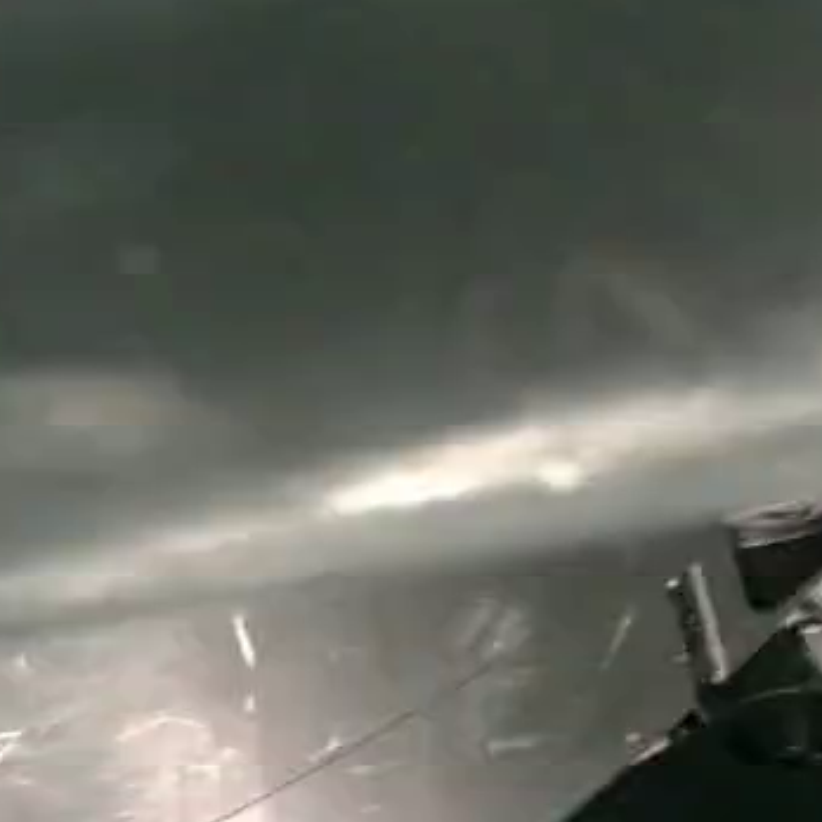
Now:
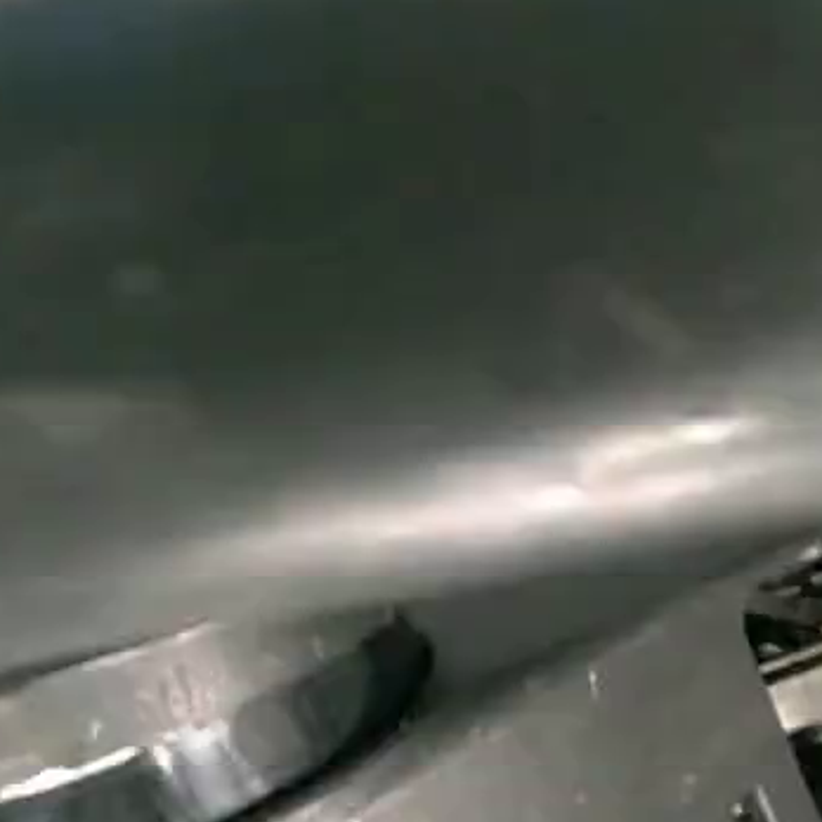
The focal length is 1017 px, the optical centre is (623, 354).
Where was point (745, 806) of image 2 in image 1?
[679, 581]
